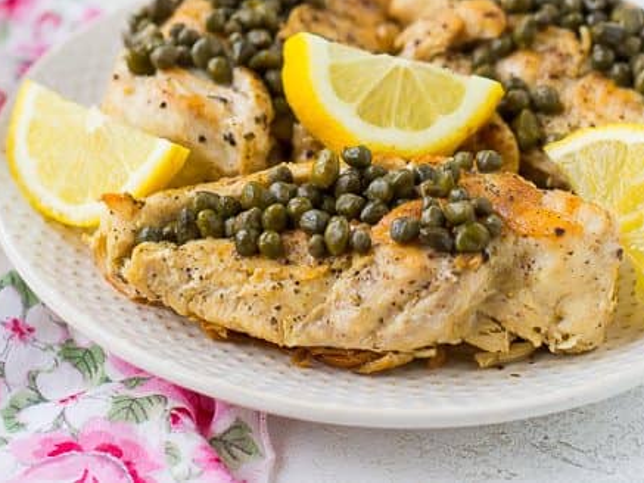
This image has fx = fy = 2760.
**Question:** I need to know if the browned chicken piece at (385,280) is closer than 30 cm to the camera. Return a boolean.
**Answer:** False

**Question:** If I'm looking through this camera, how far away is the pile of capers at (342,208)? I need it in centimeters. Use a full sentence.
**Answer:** The camera is 80.5 cm from the pile of capers at (342,208).

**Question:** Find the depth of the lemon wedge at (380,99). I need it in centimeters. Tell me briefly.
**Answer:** Somewhere near 85.2 cm.

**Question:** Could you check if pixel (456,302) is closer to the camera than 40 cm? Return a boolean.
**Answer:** False

